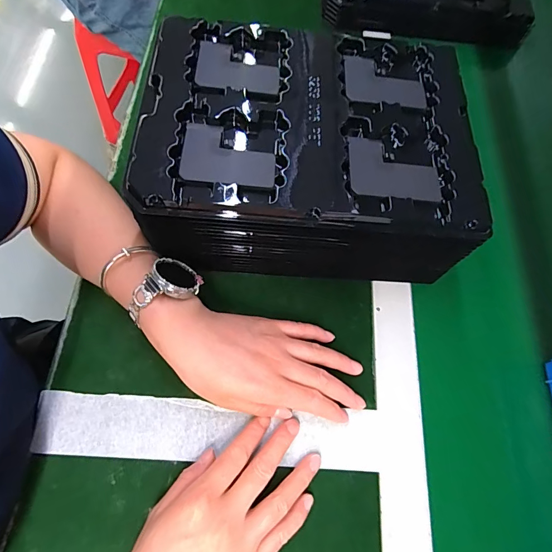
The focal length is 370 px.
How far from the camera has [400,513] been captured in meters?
0.307

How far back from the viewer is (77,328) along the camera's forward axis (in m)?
0.352

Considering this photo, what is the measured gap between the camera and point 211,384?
0.297 metres

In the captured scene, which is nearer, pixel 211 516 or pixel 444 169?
pixel 211 516

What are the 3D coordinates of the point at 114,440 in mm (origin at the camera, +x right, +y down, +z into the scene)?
(-138, 141, 315)

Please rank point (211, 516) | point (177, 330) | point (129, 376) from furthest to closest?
point (129, 376) → point (177, 330) → point (211, 516)

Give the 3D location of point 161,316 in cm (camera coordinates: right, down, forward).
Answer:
(-9.5, 3.4, 30.7)

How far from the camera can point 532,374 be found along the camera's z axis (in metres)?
0.369

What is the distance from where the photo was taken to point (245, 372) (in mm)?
298

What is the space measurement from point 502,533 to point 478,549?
0.094 ft

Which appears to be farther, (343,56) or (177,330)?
(343,56)

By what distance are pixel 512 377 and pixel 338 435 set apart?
0.193m

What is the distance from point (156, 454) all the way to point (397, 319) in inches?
10.07

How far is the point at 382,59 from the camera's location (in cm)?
36.7

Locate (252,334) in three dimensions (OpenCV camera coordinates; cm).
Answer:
(-2.1, 5.1, 32.2)

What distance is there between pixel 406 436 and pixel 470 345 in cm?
12.7

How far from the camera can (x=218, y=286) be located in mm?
374

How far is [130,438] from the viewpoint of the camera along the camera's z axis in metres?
0.317

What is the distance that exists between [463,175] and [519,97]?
371 millimetres

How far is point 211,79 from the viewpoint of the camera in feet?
1.091

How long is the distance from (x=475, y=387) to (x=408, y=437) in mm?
111

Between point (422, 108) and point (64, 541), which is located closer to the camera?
point (64, 541)

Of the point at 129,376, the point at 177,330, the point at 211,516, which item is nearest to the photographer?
the point at 211,516
